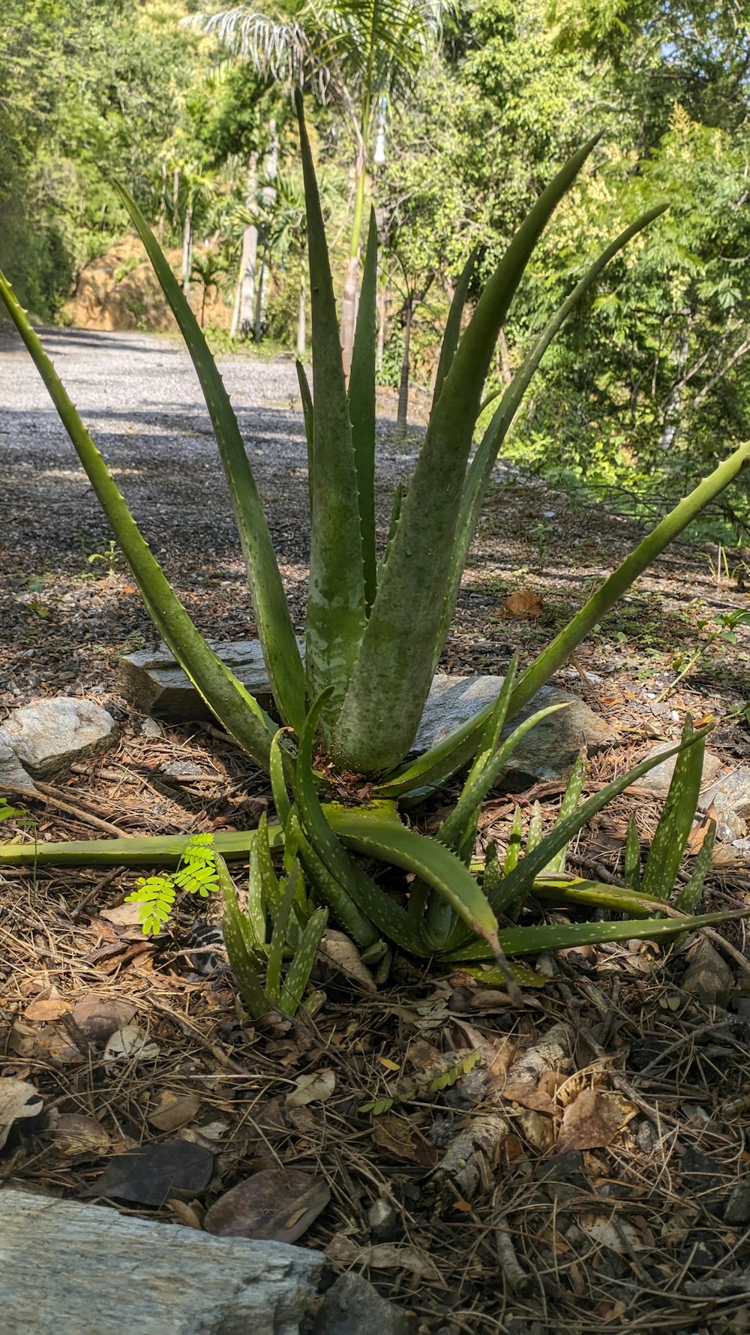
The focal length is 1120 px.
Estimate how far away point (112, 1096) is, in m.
0.717
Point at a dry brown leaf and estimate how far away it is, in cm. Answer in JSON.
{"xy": [270, 1206], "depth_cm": 65.6}
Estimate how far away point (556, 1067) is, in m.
0.746
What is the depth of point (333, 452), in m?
0.854
